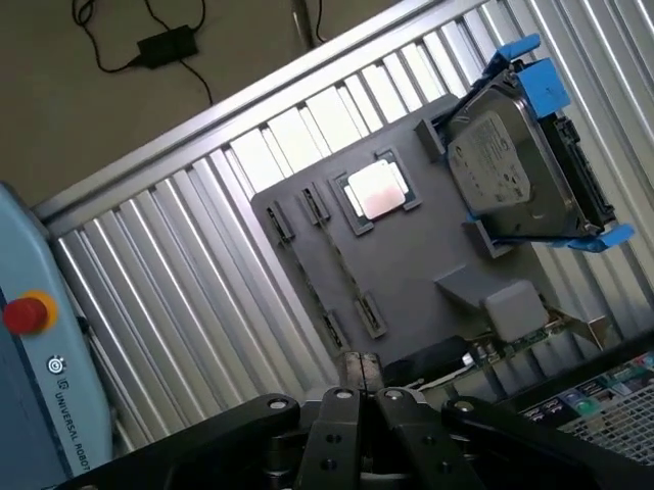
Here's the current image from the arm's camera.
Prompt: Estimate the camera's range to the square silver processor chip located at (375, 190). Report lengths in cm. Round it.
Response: 34 cm.

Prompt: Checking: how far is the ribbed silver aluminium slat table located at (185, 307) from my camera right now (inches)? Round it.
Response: 15 in.

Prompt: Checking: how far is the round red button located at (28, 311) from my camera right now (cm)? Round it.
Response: 32 cm.

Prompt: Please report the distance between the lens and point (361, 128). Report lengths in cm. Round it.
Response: 37 cm.

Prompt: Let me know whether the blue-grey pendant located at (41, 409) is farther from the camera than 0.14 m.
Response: Yes.

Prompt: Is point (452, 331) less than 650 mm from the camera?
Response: Yes.

